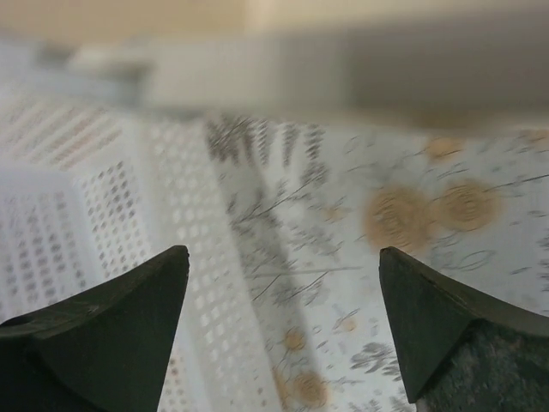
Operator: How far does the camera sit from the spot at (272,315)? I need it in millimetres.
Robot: Approx. 283 millimetres
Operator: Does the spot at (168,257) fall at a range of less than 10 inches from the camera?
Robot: Yes
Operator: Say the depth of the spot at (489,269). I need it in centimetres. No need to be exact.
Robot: Approx. 20 centimetres
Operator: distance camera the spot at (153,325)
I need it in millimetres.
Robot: Approx. 113 millimetres
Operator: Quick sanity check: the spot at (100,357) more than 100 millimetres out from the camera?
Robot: No
